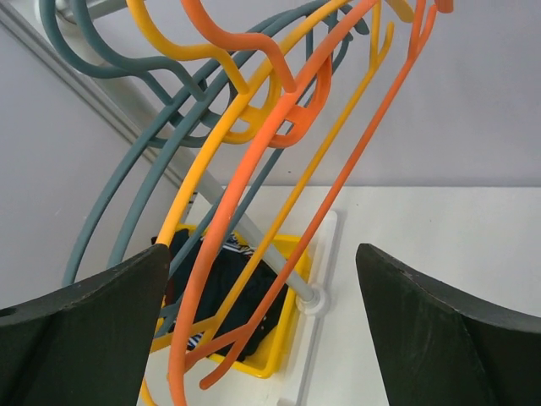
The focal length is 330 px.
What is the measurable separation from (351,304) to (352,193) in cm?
23.3

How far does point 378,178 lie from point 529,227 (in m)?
0.261

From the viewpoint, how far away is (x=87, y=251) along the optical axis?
0.709 m

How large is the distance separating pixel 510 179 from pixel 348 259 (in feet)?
1.018

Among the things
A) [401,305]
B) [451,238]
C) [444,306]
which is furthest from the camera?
[451,238]

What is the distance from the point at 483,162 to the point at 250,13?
0.443 meters

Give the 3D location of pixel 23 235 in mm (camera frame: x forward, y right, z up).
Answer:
(600, -453, -54)

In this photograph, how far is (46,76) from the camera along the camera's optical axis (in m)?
0.621

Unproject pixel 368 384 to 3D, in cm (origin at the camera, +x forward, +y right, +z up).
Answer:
(49.8, 14.9, -27.1)

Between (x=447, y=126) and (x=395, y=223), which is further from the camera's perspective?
(x=395, y=223)

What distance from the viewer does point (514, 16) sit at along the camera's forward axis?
361 mm

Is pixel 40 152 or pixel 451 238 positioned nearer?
pixel 451 238

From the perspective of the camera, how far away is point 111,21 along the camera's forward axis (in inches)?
20.74

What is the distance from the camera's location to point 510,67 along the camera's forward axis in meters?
0.407

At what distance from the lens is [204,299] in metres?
0.608

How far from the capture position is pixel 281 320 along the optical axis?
1.781 feet

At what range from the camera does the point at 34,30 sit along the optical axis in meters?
0.577

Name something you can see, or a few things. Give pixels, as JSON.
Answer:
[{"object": "stiff reddish-orange plastic hanger", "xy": [226, 216]}]
